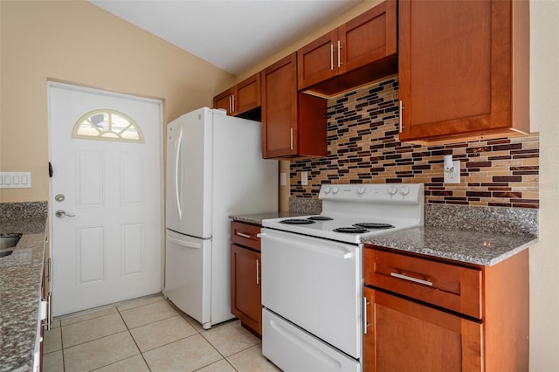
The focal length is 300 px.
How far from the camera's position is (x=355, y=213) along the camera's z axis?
2.11 meters

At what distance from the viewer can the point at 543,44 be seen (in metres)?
1.39

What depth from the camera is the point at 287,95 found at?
2.22 metres

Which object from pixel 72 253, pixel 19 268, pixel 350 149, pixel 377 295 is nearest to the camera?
pixel 19 268

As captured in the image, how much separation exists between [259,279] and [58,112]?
2202 mm

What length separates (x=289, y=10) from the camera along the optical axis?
7.47 feet

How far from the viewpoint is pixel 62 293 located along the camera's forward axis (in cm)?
260

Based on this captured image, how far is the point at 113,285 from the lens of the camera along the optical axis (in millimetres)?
2834

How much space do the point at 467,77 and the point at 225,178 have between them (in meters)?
1.73

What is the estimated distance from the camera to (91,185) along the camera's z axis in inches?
107

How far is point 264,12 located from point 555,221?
2.24 meters

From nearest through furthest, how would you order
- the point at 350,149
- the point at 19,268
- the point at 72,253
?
the point at 19,268 < the point at 350,149 < the point at 72,253

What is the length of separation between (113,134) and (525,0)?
303cm

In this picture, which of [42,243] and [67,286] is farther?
[67,286]

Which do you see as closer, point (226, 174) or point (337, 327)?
point (337, 327)

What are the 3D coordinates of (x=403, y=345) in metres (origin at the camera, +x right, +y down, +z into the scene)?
(0.51, 0.65, 1.25)

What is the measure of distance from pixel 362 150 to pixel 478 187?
2.53 feet

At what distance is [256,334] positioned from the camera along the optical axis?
225cm

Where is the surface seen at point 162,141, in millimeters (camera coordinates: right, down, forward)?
(-1171, -452, 3061)

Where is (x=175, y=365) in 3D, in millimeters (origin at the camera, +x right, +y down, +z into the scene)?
(-648, 1114, 1892)

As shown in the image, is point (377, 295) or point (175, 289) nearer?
point (377, 295)

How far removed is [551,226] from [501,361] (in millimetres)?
642

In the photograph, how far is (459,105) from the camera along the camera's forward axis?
1.34 meters
